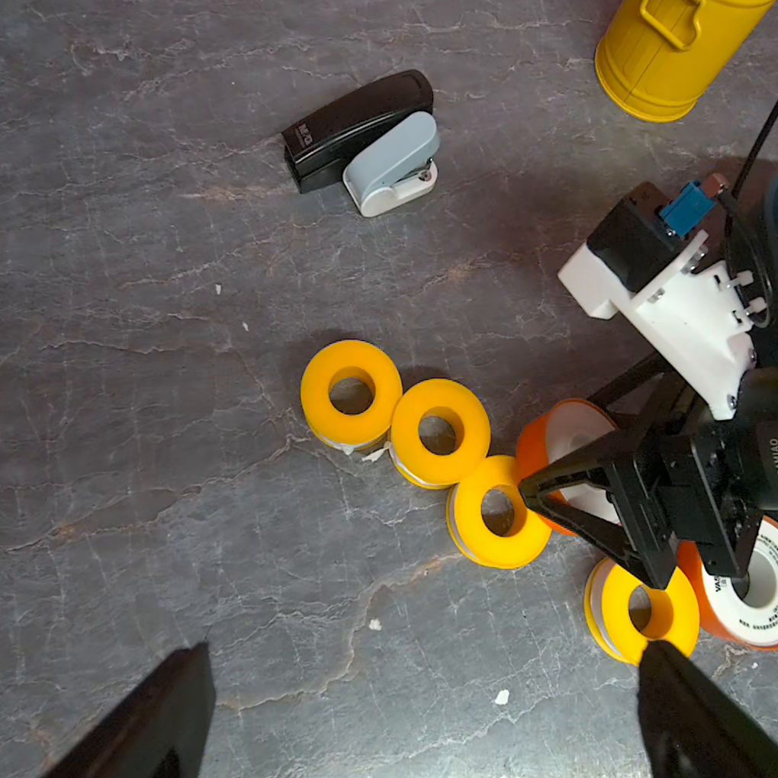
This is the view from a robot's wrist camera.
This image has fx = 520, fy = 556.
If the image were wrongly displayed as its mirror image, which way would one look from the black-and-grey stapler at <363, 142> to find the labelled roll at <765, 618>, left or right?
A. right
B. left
B. left
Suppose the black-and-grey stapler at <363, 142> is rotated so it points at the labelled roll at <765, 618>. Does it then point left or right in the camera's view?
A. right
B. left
A. right
